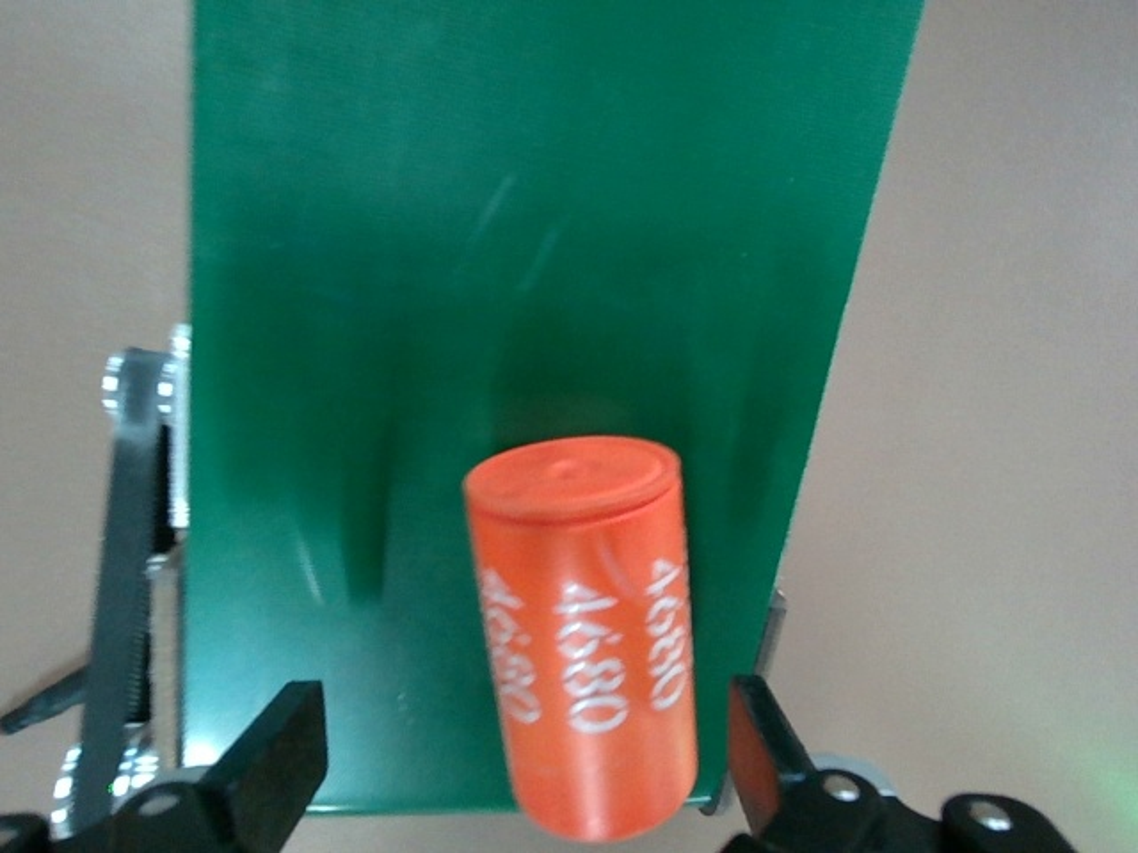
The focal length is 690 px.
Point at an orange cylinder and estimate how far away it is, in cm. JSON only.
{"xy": [578, 541], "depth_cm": 13.7}
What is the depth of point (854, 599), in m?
0.28
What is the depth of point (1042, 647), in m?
0.31
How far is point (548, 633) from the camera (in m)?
0.14
